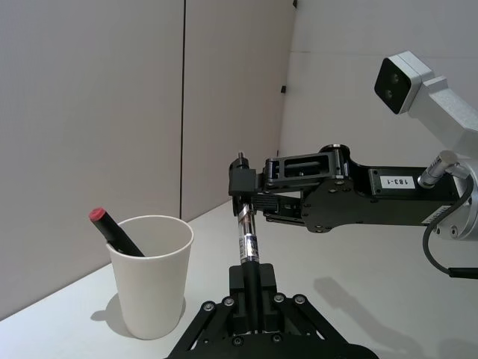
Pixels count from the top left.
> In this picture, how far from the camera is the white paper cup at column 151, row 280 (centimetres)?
28.0 centimetres
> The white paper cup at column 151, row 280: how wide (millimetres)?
73 millimetres
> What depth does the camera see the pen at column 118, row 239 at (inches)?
11.1 inches
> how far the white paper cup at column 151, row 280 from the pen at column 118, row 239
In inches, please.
2.0 inches
